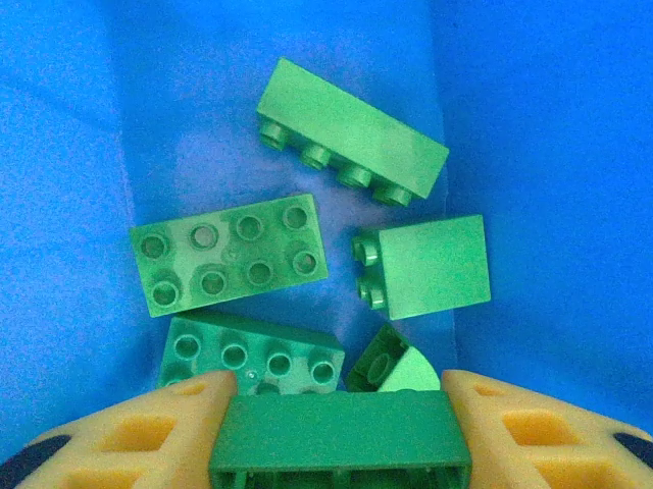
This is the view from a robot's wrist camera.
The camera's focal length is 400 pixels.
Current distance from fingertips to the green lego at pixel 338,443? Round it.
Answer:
Looks like 2 centimetres.
